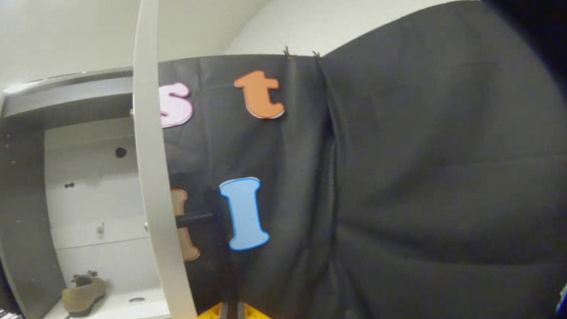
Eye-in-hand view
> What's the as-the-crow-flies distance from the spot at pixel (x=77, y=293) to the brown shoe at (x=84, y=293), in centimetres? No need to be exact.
3
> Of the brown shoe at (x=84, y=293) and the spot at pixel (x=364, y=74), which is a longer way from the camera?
spot at pixel (x=364, y=74)
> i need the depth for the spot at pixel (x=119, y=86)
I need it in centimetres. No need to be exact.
43
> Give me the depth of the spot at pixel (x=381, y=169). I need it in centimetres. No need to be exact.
87
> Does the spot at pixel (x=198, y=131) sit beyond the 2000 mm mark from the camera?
no
